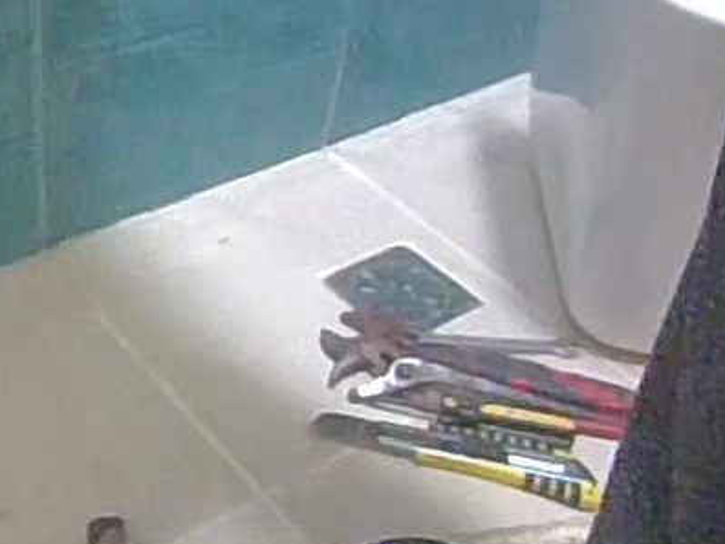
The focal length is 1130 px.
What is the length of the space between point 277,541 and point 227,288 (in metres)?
0.254

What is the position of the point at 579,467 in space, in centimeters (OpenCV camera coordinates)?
(14.6, 13.3, 80.0)

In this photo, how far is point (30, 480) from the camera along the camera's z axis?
730 mm

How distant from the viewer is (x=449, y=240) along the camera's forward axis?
3.341 ft

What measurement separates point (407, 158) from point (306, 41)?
0.548 ft

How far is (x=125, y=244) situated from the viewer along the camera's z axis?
3.108 feet

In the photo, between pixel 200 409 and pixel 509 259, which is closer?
pixel 200 409

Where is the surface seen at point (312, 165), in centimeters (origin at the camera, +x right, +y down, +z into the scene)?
(-4.8, -10.1, 107.0)

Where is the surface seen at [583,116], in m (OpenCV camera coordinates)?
(0.209, -0.150, 1.103)

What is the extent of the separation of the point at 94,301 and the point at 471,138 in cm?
44.5

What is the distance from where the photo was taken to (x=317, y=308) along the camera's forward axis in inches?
35.97

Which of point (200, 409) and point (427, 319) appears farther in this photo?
point (427, 319)

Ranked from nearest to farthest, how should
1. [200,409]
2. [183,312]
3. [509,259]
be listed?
[200,409], [183,312], [509,259]

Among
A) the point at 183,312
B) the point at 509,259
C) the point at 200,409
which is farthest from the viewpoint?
the point at 509,259

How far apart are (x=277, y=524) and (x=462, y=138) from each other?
52.3cm

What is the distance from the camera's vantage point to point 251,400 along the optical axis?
813mm

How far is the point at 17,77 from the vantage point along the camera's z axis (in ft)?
2.723

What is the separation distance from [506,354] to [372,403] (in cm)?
13.4

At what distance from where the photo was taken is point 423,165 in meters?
1.099

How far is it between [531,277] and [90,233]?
0.380 m

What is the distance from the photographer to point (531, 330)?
3.064ft

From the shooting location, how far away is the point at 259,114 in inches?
40.18
